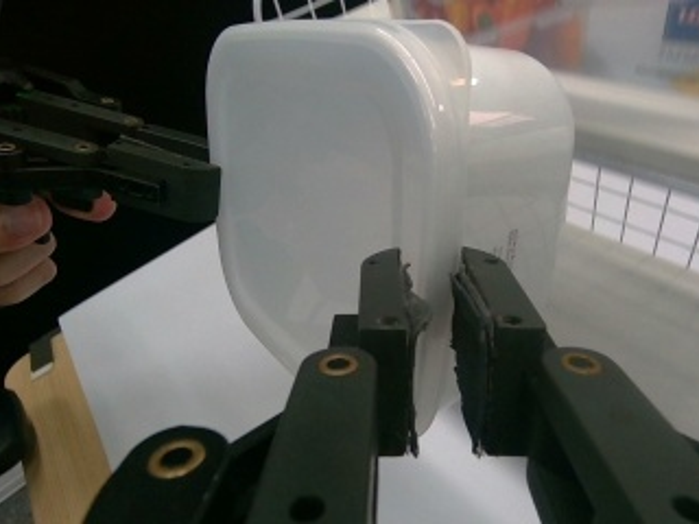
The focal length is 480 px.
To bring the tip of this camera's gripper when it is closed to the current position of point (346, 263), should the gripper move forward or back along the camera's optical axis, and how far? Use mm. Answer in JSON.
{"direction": "forward", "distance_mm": 42}

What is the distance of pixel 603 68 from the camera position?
163 mm

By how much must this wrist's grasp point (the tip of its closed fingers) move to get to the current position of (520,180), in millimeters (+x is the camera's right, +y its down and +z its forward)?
(32, -30, 22)

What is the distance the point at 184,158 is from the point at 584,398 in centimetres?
17.6

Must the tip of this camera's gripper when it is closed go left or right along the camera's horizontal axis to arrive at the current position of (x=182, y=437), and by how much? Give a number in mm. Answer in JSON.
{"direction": "left", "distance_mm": 38}

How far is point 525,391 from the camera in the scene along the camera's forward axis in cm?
7.4

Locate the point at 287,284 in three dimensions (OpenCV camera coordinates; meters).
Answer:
(-0.023, 0.009, 0.181)

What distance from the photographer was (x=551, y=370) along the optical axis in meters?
0.07

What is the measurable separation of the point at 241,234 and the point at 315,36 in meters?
0.09

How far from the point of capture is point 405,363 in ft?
0.24

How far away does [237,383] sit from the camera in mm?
381

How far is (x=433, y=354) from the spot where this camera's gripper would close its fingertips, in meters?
0.02

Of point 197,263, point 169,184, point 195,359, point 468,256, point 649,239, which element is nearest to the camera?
point 468,256

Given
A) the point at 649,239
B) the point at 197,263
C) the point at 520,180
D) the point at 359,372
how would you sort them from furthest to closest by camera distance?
the point at 197,263 → the point at 649,239 → the point at 520,180 → the point at 359,372

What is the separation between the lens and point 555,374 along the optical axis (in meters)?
0.06

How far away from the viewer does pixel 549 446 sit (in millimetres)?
67

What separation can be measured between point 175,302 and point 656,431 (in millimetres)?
469

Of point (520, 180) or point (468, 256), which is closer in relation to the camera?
point (468, 256)

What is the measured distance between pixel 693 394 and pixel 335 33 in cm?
28.5

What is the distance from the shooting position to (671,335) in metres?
0.29

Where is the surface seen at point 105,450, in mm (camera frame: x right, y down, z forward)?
(-181, 141, 368)

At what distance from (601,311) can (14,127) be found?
1.115ft

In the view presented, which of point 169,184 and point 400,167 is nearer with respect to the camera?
point 400,167

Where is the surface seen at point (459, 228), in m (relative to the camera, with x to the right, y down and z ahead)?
(0.025, -0.008, 0.104)

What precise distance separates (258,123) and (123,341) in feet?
1.17

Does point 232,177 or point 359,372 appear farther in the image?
point 232,177

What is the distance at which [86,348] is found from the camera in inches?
18.18
